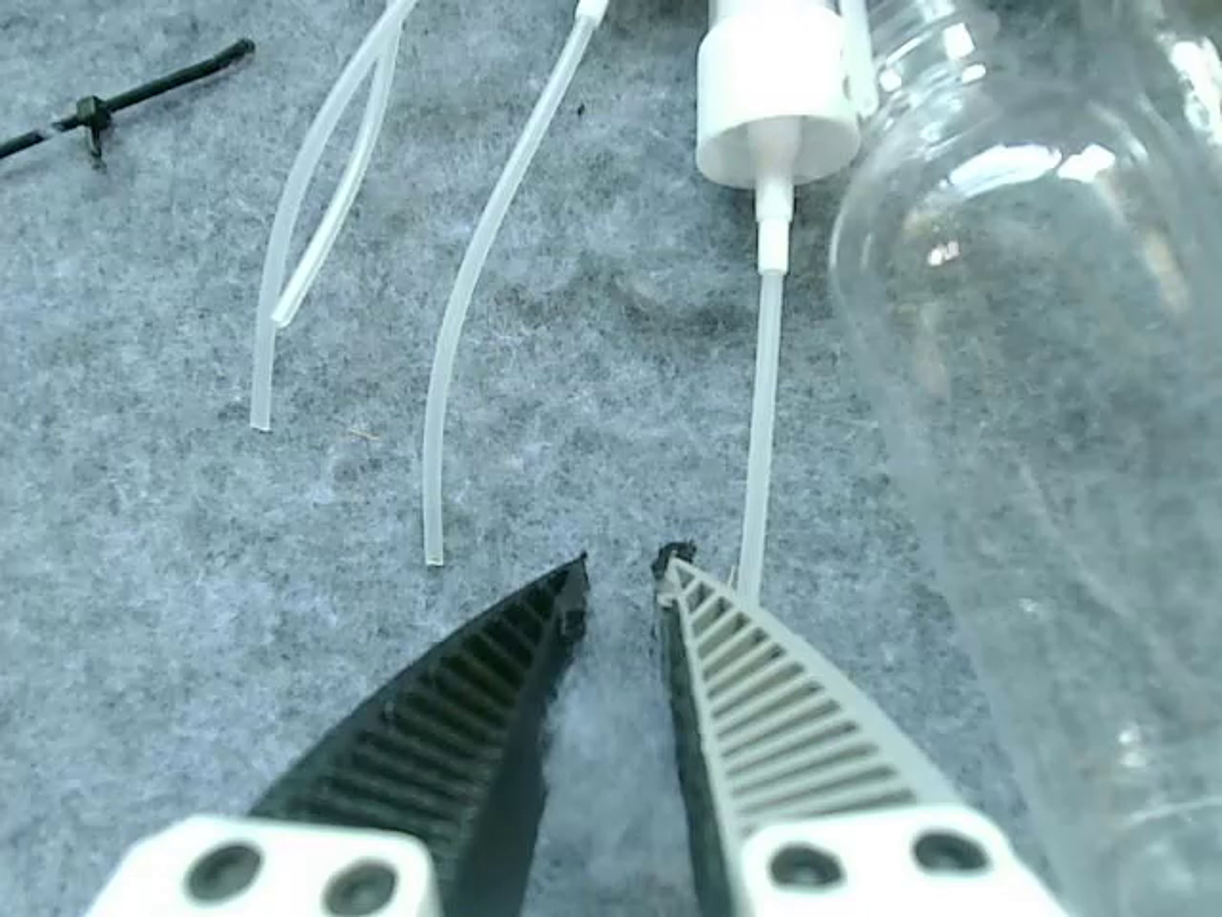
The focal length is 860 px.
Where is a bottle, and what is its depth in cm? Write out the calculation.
Location: (1079, 539)
Edges: (1025, 46), (1025, 789)
Span in pixels = 789 - 46 = 743 px
Actual span: about 10.7 cm
Distance = focal length * actual span / span in pixels = 860 * 10.7 / 743 = 12.4 cm
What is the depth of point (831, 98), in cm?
11.3
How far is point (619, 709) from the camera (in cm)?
13.6
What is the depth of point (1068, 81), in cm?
12.6
